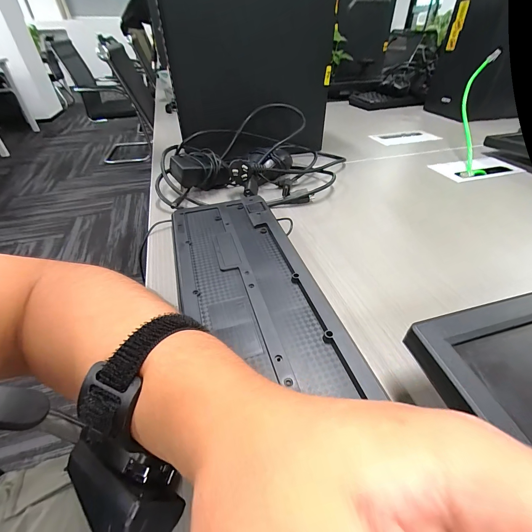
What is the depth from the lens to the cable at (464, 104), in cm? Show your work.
Edges: (486, 57), (468, 177)
Physical span parallel to the image plane ≈ 24.7 cm
Span in the image = √((486 − 468)² + (177 − 57)²) = 121 px
Focal length ≈ 280 px
Distance from the camera = focal length × physical span / span in the image = 280 × 24.7 / 121 = 57.2 cm
